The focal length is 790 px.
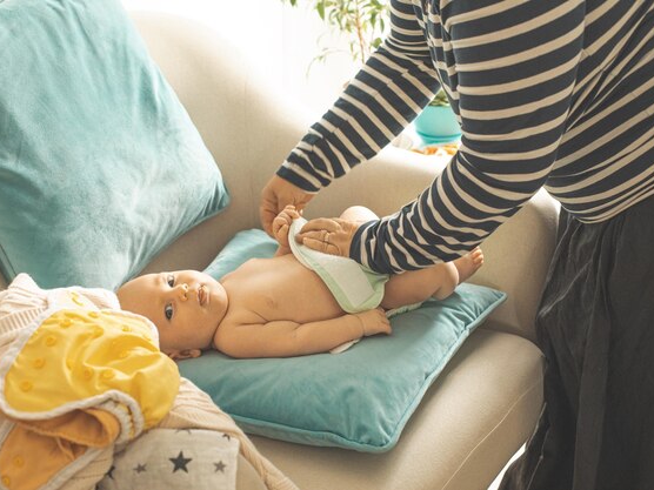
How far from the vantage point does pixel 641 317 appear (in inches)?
42.7

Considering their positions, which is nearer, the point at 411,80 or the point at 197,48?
the point at 411,80

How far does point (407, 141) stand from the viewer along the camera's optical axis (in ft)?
7.54

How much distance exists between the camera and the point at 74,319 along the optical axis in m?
0.98

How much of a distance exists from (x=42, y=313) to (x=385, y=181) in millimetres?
807

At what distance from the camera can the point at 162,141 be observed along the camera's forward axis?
1.48m

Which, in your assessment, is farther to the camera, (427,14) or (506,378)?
(506,378)

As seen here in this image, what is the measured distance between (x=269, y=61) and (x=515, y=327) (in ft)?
4.91

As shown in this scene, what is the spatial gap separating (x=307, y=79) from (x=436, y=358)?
1.81 m

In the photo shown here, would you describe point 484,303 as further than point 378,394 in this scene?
Yes

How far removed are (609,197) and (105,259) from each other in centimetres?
80

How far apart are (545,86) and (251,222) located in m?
0.98

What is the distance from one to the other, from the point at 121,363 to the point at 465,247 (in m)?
0.48

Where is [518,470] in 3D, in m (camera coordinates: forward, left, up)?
(1.39, -0.34, -0.40)

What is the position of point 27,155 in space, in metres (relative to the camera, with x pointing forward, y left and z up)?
(1.23, 0.47, 0.14)

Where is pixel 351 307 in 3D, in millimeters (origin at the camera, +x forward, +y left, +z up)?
(1319, -40, -104)

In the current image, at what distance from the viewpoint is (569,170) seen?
3.41 ft

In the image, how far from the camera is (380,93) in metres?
1.29

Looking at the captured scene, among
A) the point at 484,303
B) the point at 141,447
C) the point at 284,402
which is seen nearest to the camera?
the point at 141,447

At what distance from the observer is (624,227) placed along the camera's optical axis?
105 centimetres

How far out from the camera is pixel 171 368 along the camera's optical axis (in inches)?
39.0

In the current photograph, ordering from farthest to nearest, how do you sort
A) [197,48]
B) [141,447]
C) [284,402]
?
[197,48] → [284,402] → [141,447]

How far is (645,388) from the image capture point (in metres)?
1.12
